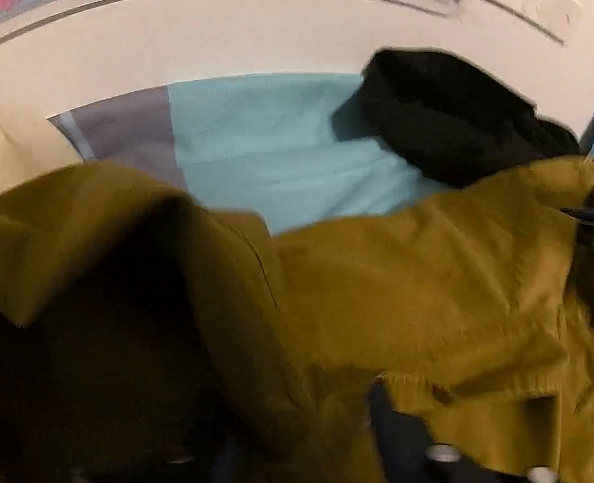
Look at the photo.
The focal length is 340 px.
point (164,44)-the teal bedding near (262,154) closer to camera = point (164,44)
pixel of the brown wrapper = no brown wrapper in this image
